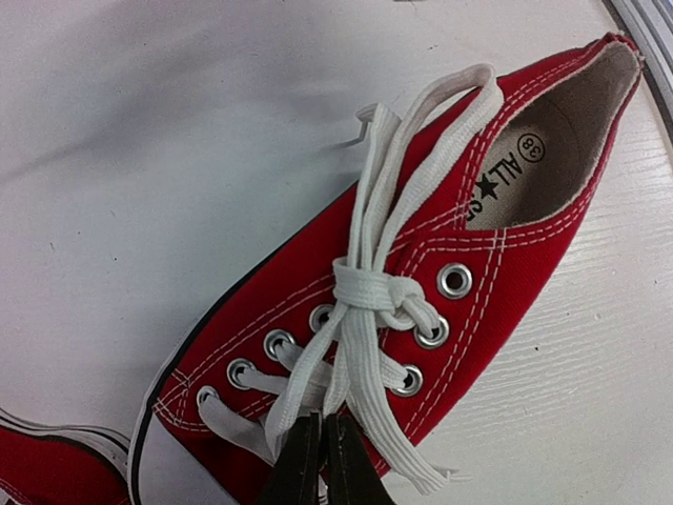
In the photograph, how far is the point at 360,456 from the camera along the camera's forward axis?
6.9cm

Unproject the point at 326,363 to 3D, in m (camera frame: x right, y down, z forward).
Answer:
(0.000, 0.031, 0.092)

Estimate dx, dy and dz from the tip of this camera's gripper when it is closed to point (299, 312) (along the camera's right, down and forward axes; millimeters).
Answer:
(-8, -33, 6)

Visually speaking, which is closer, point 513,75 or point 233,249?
point 513,75

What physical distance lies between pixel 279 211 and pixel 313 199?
16 millimetres

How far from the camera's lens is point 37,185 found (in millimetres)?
173

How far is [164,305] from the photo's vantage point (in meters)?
0.152

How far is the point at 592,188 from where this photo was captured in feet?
0.277

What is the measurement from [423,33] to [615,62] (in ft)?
0.356

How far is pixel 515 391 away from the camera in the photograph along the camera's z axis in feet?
0.435

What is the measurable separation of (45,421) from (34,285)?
0.269ft

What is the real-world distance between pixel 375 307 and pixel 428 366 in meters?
0.025

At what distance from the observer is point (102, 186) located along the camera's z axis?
16.6cm

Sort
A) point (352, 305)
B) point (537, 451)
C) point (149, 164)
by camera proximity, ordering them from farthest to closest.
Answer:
point (149, 164), point (537, 451), point (352, 305)

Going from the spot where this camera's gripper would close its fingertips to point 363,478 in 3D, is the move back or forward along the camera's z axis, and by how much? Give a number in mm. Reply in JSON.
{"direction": "back", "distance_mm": 32}

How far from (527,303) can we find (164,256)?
14.9cm

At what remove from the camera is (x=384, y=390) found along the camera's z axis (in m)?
0.086

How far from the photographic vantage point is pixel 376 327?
0.296 ft

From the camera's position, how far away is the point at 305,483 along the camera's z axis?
0.206 ft

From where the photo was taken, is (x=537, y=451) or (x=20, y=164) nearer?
(x=537, y=451)

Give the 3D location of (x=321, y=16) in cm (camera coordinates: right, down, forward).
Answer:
(-0.3, -12.6, 17.0)

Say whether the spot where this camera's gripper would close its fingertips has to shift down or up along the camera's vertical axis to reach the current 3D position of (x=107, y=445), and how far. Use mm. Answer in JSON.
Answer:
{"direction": "down", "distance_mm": 41}

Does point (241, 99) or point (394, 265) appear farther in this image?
point (241, 99)

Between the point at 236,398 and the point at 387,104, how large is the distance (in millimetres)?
138

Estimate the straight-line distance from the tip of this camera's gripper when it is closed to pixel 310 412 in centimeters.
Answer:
1.0

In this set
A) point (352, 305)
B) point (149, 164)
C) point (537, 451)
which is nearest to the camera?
point (352, 305)

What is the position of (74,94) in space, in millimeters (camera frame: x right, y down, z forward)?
(-167, -100, 180)
